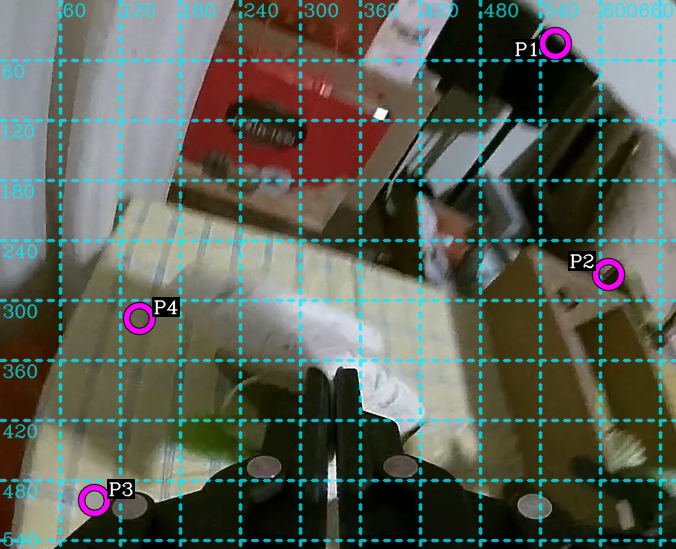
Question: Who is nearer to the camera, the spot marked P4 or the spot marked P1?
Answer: the spot marked P4

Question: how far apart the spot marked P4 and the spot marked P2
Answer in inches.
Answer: 32.0 in

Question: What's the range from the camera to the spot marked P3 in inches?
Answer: 7.6 in

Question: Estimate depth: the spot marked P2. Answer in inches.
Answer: 28.8 in

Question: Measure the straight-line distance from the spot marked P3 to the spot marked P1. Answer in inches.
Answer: 41.5 in

